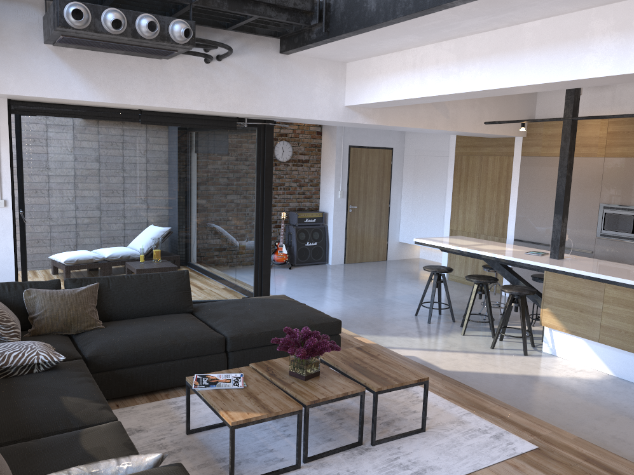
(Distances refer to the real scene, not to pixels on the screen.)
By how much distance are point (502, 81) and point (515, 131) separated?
11.5 ft

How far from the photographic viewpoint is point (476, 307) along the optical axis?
7.37 m

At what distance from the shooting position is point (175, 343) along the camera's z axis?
3.87m

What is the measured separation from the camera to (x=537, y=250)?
6400 mm

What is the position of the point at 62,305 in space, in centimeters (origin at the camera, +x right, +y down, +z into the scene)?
(-178, 47, 393)

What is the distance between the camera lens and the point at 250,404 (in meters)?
2.91

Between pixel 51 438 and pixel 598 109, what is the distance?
22.8 feet

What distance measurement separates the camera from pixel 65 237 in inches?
230

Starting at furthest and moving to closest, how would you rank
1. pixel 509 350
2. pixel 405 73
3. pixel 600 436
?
pixel 509 350
pixel 405 73
pixel 600 436

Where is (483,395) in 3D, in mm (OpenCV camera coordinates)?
(1263, 1203, 4259)

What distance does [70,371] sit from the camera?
3215 millimetres

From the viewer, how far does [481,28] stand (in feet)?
14.3

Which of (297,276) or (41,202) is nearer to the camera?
(41,202)

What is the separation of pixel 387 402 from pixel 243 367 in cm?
106

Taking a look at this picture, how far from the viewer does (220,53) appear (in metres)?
5.28

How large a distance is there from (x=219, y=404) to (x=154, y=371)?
1076 mm

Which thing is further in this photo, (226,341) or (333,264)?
(333,264)

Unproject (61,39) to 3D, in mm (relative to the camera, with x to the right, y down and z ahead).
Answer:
(-1916, -1489, 4247)

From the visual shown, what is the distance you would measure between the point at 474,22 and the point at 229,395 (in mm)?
3143

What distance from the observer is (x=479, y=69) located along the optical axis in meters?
4.51

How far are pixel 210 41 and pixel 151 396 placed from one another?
288 centimetres

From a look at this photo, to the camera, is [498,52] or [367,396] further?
[498,52]

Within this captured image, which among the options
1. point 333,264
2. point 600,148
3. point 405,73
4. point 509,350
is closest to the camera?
point 405,73
